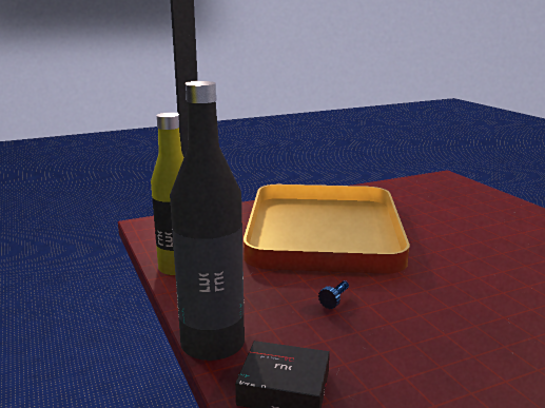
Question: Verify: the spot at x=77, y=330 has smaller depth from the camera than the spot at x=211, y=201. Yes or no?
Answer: No.

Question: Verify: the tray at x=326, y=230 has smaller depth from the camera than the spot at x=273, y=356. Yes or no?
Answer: No.

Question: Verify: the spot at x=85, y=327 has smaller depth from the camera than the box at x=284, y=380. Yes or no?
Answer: No.

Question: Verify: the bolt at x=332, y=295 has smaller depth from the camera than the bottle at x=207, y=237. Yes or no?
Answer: No.

